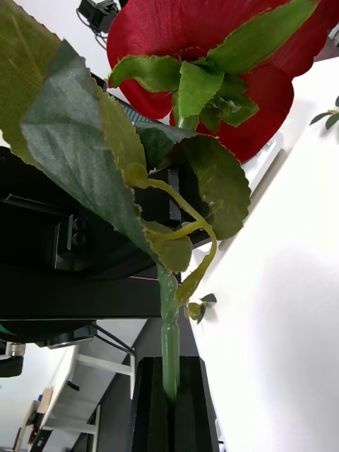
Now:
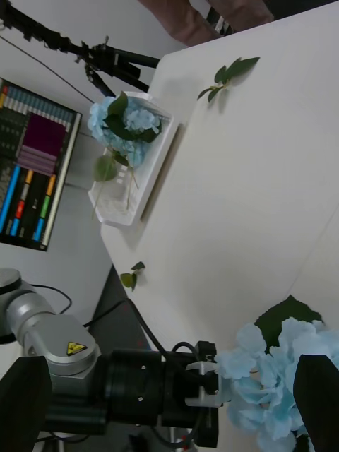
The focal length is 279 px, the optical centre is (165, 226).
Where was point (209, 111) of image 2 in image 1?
[323, 140]
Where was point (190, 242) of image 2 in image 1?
[278, 289]
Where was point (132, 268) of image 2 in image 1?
[201, 299]
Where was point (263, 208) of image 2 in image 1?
out of view
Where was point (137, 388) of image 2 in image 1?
out of view
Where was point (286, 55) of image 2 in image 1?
out of view
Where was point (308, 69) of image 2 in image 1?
out of view
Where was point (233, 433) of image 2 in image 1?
out of view
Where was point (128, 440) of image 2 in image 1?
out of view
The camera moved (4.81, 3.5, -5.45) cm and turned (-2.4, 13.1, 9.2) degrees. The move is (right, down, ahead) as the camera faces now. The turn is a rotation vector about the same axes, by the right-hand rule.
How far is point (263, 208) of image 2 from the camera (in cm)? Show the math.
Same point in image 1: out of view, so can't triangulate
Depth ≈ 44.8 cm
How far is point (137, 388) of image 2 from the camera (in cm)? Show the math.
Same point in image 1: out of view, so can't triangulate
Depth ≈ 32.9 cm
